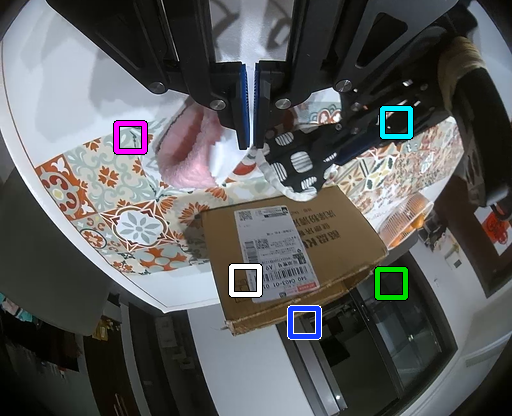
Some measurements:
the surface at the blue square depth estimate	1.36 m.
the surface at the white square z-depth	0.19 m.
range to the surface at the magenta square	0.16 m.
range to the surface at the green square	1.43 m.
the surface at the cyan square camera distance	0.13 m.
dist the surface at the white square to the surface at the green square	1.99 m.
